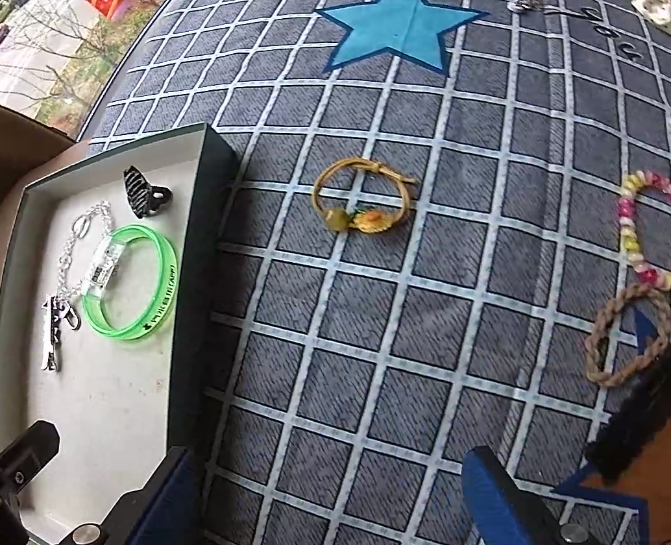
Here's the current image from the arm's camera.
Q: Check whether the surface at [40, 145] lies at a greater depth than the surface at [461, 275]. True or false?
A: True.
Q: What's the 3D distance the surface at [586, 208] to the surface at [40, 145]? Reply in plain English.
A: 74.1 cm
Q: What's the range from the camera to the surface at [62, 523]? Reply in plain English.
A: About 21.6 cm.
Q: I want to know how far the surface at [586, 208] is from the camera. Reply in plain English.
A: Approximately 19.2 cm.
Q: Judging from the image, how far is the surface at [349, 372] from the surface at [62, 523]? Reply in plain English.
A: 26.8 cm or so.
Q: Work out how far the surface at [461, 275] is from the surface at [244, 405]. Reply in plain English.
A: Somewhere around 13.7 cm.
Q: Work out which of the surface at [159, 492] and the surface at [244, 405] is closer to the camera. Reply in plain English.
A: The surface at [159, 492] is the nearer one.
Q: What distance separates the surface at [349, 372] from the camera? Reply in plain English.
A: The surface at [349, 372] sits about 20.0 cm away.
